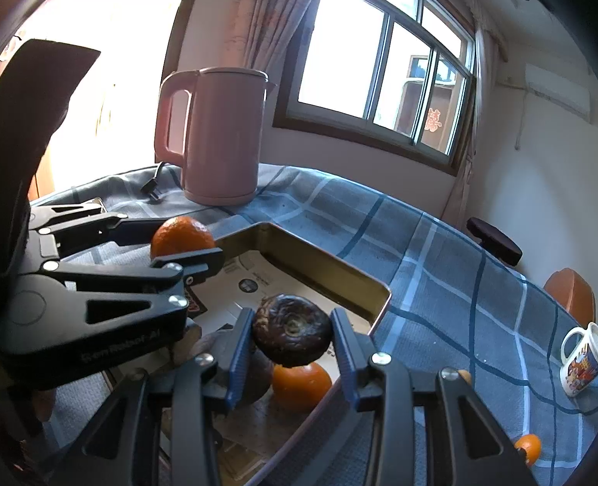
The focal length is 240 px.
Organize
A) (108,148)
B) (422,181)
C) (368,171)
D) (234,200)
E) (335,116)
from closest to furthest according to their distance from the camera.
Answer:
(234,200) → (108,148) → (335,116) → (368,171) → (422,181)

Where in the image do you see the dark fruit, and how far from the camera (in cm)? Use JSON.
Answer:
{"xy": [292, 330], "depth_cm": 10.1}

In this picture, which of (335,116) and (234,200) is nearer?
(234,200)

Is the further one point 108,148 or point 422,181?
point 422,181

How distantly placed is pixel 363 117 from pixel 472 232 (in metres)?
1.304

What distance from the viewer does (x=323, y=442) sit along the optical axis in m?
0.109

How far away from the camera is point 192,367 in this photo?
0.067 m

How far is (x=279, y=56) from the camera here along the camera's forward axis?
2.513 ft

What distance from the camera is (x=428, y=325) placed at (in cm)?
21.5

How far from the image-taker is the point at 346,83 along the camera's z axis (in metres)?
1.152

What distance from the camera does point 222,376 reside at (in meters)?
0.066

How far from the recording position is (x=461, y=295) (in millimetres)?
271

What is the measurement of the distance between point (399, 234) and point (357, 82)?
1290 millimetres

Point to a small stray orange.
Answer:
[528,446]

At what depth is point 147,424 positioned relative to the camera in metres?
0.044

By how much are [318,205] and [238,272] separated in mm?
205

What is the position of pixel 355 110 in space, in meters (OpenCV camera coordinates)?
(0.360, -0.829, 1.284)

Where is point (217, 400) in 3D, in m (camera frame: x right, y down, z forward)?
(-0.025, 0.048, 0.058)

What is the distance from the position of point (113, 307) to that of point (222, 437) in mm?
102
